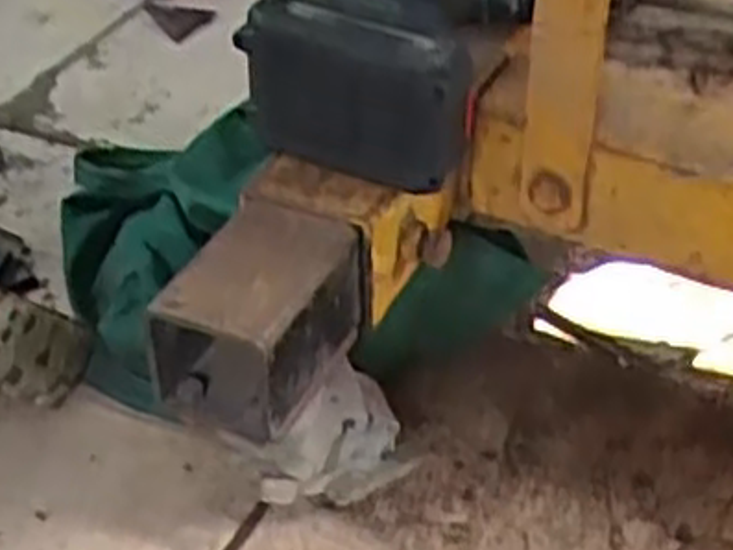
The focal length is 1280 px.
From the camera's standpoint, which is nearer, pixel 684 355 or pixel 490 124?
pixel 490 124

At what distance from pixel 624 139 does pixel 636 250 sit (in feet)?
0.23

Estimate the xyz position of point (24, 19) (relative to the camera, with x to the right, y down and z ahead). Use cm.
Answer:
(-29.5, -22.1, 111.7)

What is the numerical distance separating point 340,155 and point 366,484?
0.17 metres

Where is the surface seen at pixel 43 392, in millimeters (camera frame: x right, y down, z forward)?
(-178, 65, 706)

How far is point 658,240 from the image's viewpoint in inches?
26.02

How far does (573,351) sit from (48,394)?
0.31 meters

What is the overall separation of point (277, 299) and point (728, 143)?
24.2 cm

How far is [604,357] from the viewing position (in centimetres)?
76.4

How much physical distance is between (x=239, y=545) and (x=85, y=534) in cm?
8.2

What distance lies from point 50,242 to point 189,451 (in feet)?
0.71

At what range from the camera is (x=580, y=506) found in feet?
2.21

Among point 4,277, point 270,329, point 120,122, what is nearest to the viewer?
point 270,329

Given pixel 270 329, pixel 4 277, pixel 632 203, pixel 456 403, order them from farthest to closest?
pixel 4 277
pixel 456 403
pixel 632 203
pixel 270 329

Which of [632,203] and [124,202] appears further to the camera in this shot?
[124,202]

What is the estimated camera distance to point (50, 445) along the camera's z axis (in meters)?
0.71

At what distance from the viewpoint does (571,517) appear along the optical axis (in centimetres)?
66.9

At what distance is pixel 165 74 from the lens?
101.7 centimetres

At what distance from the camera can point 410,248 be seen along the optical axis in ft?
2.10

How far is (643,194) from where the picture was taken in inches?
25.47

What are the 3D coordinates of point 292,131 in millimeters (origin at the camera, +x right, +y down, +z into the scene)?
(-35, -68, 609)

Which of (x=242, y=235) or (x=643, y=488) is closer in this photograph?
(x=242, y=235)

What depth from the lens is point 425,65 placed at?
1.824ft
